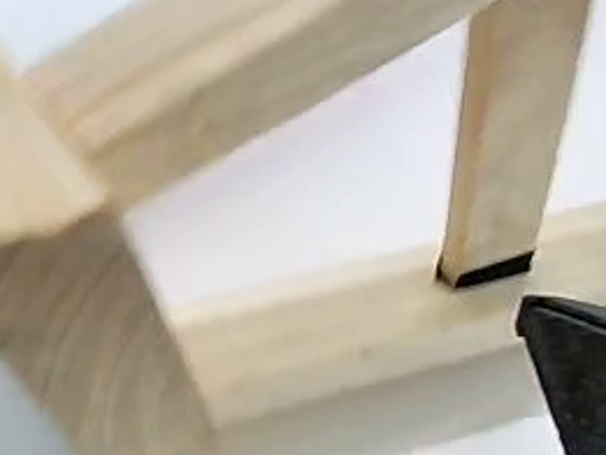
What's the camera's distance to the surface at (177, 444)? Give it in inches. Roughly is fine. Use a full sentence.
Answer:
The surface at (177, 444) has a depth from the camera of 5 inches.
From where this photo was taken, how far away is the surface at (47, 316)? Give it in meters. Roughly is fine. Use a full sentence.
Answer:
From the lens, the surface at (47, 316) is about 0.09 meters away.
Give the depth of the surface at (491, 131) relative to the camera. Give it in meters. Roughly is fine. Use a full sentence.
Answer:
The range from the camera to the surface at (491, 131) is 0.18 meters.
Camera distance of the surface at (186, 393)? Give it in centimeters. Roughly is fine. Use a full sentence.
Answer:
Along the camera's viewing axis, the surface at (186, 393) is 12 centimeters out.
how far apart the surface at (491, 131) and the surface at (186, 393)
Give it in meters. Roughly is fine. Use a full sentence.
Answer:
The distance of the surface at (491, 131) from the surface at (186, 393) is about 0.10 meters.
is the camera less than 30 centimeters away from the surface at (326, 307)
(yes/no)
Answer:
yes
